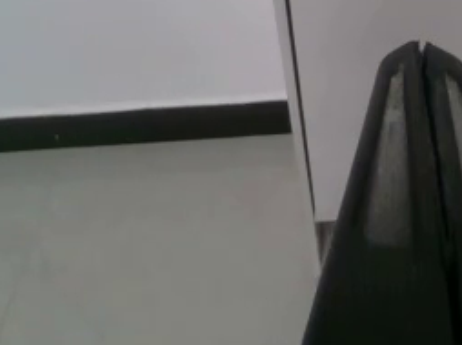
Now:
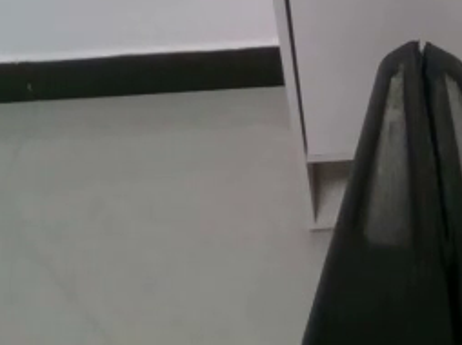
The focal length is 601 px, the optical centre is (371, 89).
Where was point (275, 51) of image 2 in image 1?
[283, 103]
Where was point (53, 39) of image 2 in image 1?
[81, 94]
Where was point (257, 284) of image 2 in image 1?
[268, 326]
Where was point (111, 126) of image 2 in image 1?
[133, 173]
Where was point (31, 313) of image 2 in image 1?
out of view
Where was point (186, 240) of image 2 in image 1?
[204, 284]
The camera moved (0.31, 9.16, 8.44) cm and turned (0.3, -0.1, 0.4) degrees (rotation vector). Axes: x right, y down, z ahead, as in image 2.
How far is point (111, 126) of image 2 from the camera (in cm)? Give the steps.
Same point in image 1: (133, 173)
Lens distortion: small
Corrected for the turn = (133, 173) rotated by (-0.3, 0.1, -0.4) degrees = (135, 178)
Disparity in y = 178 − 126 = 52 px
Pixels from centre = 178 − 89 = 89 px
Depth = (focal length × move down − pixels from centre × move ahead) ÷ disparity = (601 × 9.16 − 89 × 8.44) ÷ 52 = (5505.16 − 751.16) ÷ 52 = 4754 ÷ 52 = 91.4 cm
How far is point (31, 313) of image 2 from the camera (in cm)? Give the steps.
Same point in image 1: out of view, so can't triangulate
Estimated depth ≈ 71.4 cm
